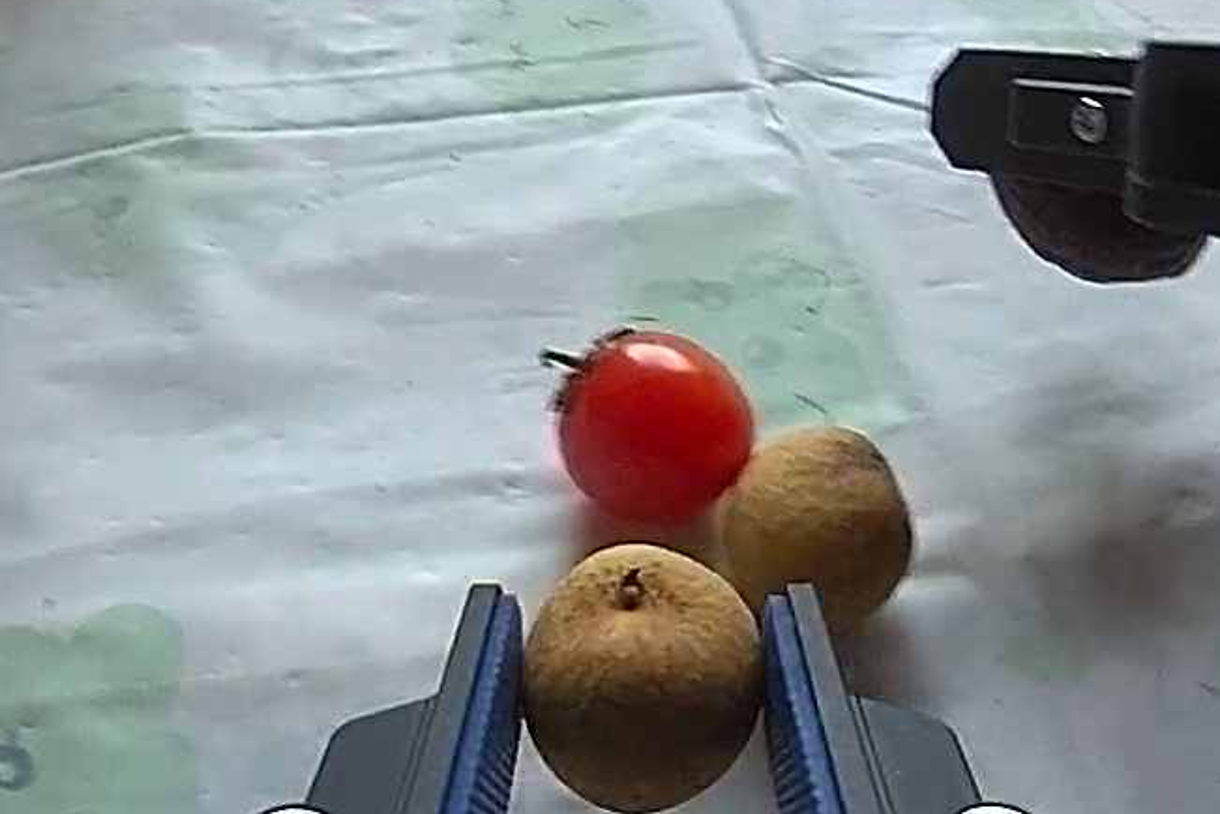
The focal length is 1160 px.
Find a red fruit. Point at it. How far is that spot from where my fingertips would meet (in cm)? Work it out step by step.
Where the fingertips would meet: at (632, 636), depth: about 13.1 cm
Red fruit: at (660, 430), depth: about 15.2 cm
Ahead = object depth - fingertip depth = 15.2 - 13.1 = 2.1 cm
Right of the fingertips: about 0.4 cm
Down from the fingertips: about -2.2 cm
Straight-line distance = sqrt(ahead^2 + right^2 + down^2) = sqrt(2.1^2 + 0.4^2 + (-2.2)^2) = 3.1 cm
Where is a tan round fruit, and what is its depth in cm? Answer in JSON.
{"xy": [639, 666], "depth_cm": 11.2}
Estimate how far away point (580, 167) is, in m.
0.215
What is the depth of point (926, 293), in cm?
19.9
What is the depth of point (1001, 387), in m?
0.187
